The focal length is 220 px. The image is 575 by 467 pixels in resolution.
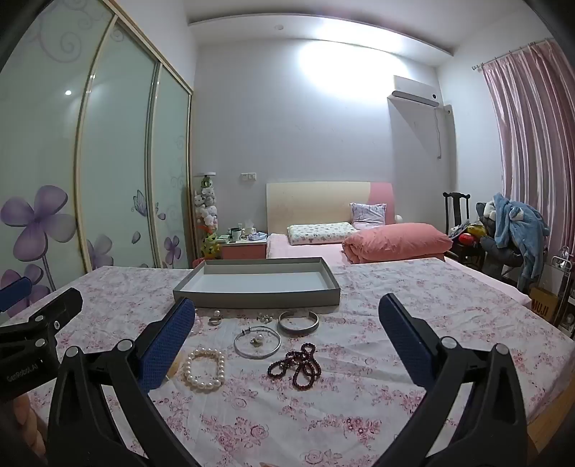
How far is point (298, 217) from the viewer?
2.37 metres

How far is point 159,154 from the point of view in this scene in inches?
62.87

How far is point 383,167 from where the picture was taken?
2.39 metres

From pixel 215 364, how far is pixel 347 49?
3.31 metres

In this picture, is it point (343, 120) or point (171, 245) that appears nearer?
point (171, 245)

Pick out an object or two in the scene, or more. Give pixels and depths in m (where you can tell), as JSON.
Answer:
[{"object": "flowery tablecloth", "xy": [395, 412]}, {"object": "pearl bracelet", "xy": [203, 369]}, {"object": "thin silver bangle", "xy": [257, 343]}, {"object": "grey tray", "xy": [257, 298], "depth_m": 0.385}, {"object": "wide silver bangle", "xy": [298, 322]}]

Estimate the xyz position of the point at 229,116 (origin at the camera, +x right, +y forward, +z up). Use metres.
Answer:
(-0.656, 2.216, 1.328)

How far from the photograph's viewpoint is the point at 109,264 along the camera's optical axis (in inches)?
39.45

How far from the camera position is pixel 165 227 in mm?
1739

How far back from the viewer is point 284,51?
2087 millimetres

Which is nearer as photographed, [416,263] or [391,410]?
[391,410]

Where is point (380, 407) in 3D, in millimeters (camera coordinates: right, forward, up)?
(96, 160, -180)

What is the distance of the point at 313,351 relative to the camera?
26.8 cm

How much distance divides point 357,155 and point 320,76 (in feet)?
3.59

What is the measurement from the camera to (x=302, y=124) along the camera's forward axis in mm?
2272

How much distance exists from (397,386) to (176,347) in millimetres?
237

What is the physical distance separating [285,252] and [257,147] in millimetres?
1246

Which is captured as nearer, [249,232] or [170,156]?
[170,156]
